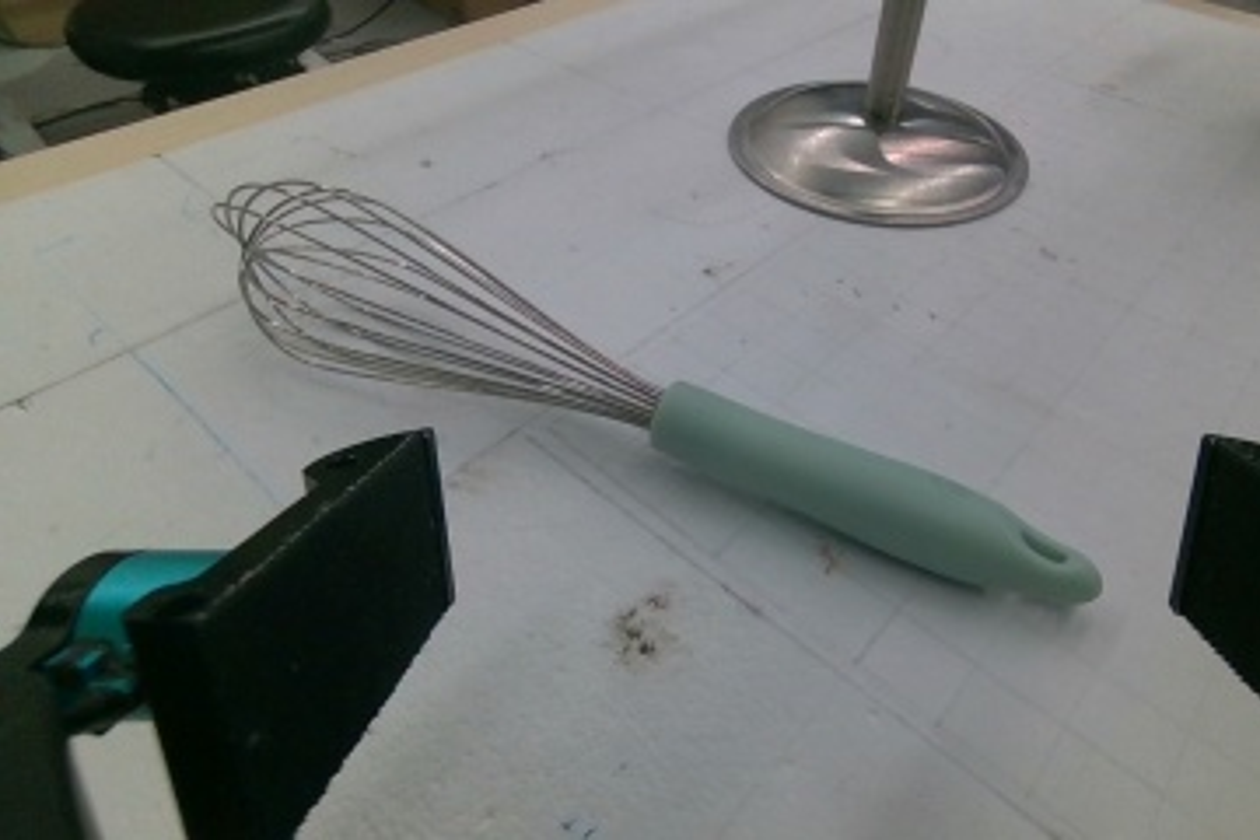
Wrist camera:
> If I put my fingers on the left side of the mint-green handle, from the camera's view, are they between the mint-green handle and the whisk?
Yes
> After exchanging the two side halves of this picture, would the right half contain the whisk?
Yes
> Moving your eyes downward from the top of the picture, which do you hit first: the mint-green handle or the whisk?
The whisk
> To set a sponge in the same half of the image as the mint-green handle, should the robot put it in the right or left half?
Right
